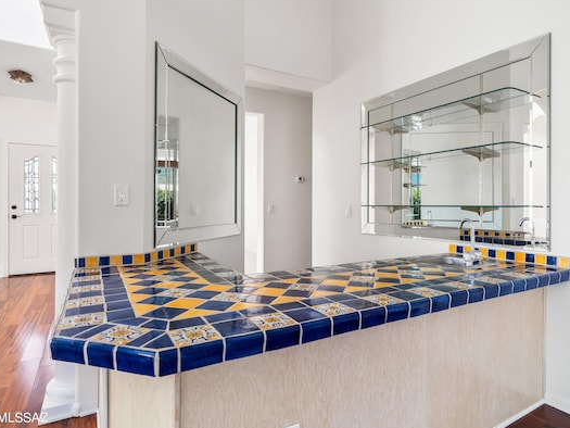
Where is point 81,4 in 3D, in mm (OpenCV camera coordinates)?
(-1011, -1046, 1828)

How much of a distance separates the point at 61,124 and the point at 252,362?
1661 mm

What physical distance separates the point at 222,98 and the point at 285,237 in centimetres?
252

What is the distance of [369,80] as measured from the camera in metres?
3.10

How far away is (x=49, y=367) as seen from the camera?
2.55 m

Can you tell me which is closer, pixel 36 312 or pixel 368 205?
pixel 368 205

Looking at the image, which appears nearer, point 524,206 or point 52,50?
point 524,206

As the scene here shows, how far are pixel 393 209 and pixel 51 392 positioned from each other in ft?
8.38

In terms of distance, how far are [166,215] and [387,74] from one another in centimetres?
209

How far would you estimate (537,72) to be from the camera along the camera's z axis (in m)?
1.94

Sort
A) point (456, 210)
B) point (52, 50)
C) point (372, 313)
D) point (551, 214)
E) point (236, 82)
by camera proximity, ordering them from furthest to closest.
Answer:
point (52, 50), point (236, 82), point (456, 210), point (551, 214), point (372, 313)

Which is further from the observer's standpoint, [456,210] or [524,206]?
[456,210]

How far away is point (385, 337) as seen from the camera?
136cm

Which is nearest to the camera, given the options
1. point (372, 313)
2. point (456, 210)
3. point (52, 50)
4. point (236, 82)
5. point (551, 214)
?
point (372, 313)

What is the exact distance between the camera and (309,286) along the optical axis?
56.2 inches

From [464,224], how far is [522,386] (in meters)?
0.97

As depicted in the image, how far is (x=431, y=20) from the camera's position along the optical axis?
254 centimetres

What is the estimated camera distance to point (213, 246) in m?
2.64

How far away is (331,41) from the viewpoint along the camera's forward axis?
3542mm

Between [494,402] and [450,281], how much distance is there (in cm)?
70

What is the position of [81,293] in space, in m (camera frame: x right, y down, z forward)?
(-0.73, 0.29, 1.33)

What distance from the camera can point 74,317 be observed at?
3.49 ft

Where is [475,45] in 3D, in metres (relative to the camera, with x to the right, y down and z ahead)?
(1.24, -1.10, 2.26)
